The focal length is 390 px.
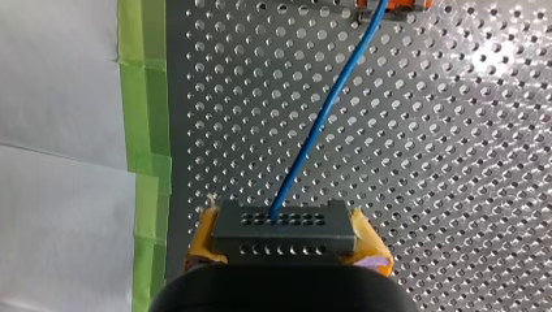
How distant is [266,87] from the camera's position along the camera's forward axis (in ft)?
1.304

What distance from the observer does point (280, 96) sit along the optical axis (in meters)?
0.399

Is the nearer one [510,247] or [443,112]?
[443,112]

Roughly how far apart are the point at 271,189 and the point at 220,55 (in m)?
0.151

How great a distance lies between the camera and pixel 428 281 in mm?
450

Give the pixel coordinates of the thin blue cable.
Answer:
(326, 111)

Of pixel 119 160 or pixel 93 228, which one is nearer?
pixel 119 160

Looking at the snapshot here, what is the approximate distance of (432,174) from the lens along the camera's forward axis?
0.408 metres

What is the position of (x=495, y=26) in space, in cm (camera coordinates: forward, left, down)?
(35.7, -19.7, -12.7)

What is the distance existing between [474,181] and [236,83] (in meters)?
0.265

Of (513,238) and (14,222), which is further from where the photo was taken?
(14,222)

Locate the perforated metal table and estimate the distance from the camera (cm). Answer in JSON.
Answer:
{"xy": [456, 161], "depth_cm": 40.1}

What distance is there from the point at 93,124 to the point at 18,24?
0.125m

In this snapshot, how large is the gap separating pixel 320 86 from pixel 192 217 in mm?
212

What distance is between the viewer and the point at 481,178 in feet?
1.325

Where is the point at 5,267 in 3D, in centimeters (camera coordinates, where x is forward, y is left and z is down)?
(53.7, 37.2, 13.7)

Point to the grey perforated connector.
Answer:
[287, 225]

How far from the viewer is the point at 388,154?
15.96 inches

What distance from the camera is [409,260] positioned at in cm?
44.3

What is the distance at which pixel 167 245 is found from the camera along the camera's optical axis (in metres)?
0.473
